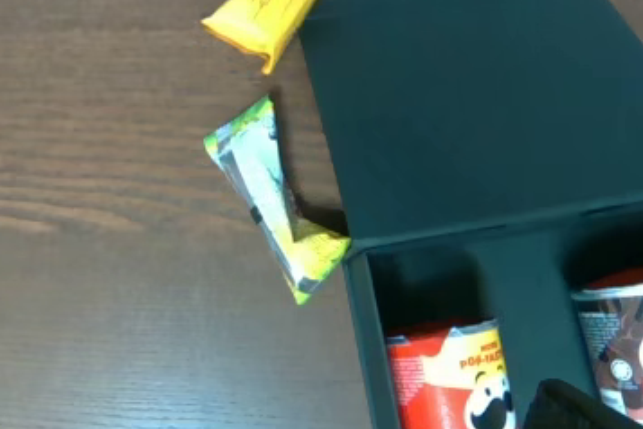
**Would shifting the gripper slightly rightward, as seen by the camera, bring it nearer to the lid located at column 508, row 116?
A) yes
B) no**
A) yes

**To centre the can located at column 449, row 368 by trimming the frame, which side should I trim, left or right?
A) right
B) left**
B) left

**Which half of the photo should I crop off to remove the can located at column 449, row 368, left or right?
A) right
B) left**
A) right

